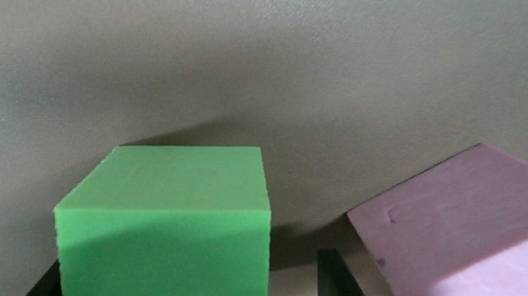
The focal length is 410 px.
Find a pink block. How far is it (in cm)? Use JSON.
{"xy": [462, 238], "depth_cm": 12.4}
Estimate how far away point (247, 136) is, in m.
0.164
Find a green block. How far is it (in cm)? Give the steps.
Position in the image: (165, 230)
Edges: (59, 252), (268, 252)
Size in pixels = 268 − 59 = 209 px
Physical size ≈ 5.8 cm
Distance = focal length × physical size ÷ size in pixels = 410 × 5.8 ÷ 209 = 11.4 cm
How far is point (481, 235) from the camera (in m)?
0.121
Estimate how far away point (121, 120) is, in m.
0.164
